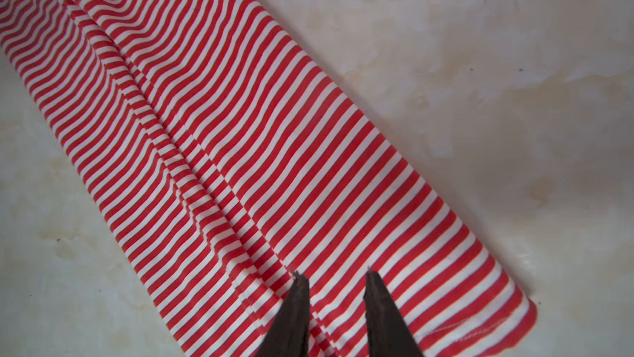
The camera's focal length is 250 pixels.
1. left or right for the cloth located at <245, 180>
Left.
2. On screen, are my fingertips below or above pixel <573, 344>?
Above.
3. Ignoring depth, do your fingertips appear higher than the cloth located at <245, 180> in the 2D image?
No.
